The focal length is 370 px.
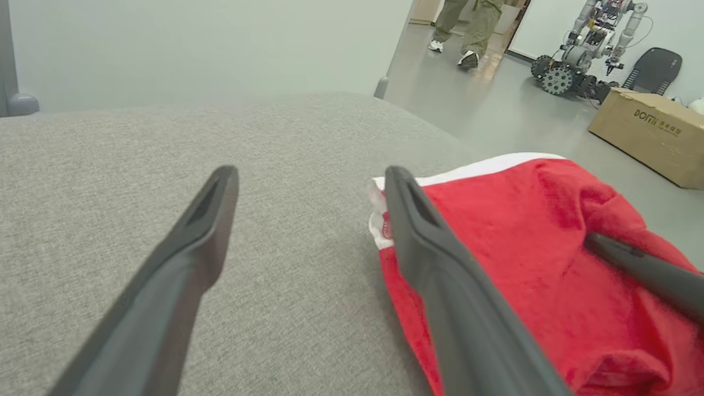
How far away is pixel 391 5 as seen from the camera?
99.9 cm

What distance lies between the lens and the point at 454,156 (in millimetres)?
484

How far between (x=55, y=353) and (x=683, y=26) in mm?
4738

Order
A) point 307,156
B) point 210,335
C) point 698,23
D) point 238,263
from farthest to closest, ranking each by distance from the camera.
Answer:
point 698,23
point 307,156
point 238,263
point 210,335

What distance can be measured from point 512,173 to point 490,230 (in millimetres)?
53

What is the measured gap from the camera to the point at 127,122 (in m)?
0.323

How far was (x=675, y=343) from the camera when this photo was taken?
20.1cm

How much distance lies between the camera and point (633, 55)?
3.800m

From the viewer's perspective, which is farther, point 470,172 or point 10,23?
point 10,23

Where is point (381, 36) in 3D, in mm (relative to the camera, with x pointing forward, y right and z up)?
(1047, 85, 468)

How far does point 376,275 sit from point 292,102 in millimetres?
314

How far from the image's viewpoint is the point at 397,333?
234mm

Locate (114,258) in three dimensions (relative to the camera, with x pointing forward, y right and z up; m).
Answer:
(0.195, -0.133, -0.035)

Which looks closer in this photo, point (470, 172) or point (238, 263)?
point (238, 263)

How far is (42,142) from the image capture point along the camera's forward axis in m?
0.256

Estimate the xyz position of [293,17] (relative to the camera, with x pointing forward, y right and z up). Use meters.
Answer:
(0.794, -0.132, 0.410)

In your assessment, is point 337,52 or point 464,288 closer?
point 464,288

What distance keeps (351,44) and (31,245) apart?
0.934 metres

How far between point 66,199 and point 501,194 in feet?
0.927

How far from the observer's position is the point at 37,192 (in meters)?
0.212

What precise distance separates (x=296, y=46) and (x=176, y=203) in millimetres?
708

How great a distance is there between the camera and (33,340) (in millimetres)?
150

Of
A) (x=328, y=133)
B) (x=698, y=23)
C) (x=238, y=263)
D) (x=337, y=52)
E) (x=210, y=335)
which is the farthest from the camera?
(x=698, y=23)
